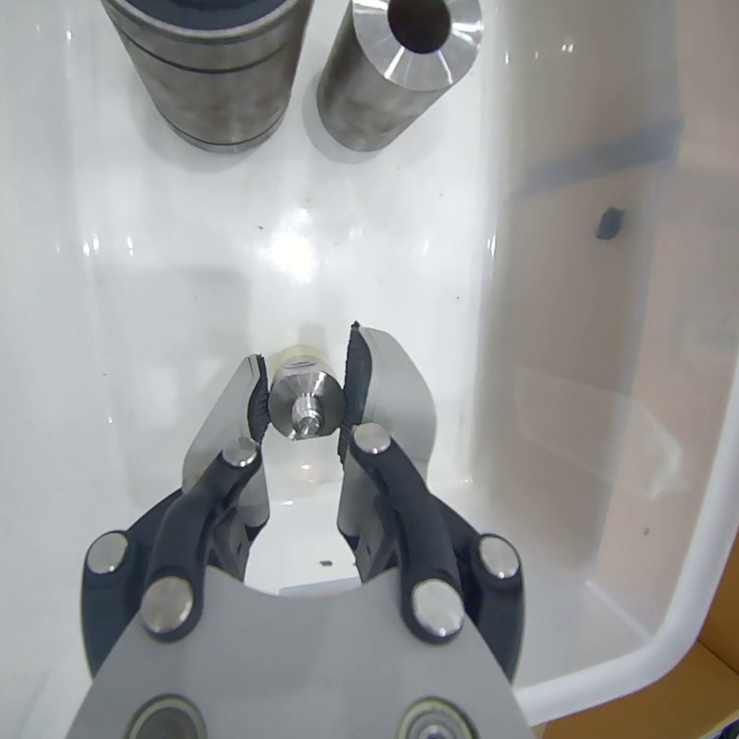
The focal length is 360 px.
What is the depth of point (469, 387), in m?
0.177
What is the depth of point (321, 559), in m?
0.185
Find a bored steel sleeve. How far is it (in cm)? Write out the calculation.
Pixel: (409, 36)
Edge pixels: (337, 35), (457, 81)
Span in the image = √((457 − 337)² + (81 − 35)²) = 129 px
True span ≈ 3.7 cm
Depth = focal length × true span / span in the image = 360 × 3.7 / 129 = 10.3 cm
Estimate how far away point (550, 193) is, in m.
0.133
